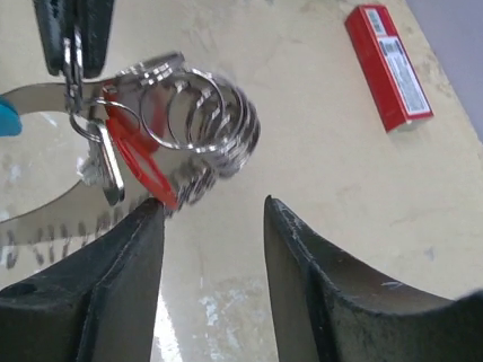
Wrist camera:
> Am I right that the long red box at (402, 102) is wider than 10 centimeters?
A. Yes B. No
B.
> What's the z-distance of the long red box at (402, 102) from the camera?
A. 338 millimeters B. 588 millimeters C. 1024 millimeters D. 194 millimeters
B.
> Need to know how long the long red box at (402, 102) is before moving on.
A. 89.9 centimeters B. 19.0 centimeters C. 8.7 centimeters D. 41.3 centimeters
B.
